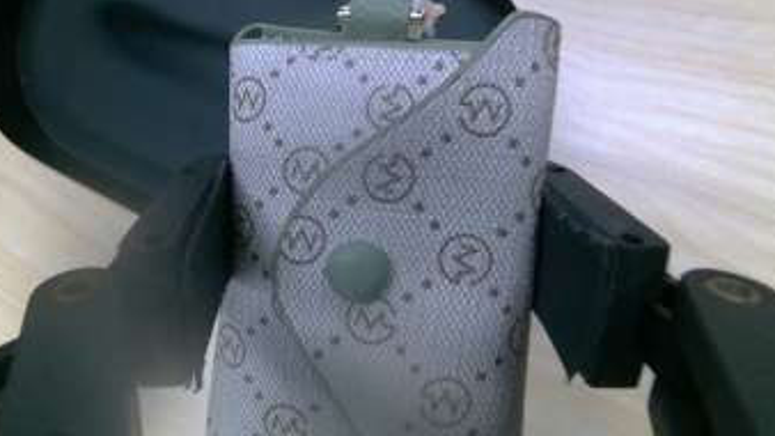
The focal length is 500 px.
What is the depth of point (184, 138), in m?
0.25
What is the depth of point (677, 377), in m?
0.06
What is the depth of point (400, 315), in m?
0.07
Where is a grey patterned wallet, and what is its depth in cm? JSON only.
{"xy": [388, 141], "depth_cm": 7.0}
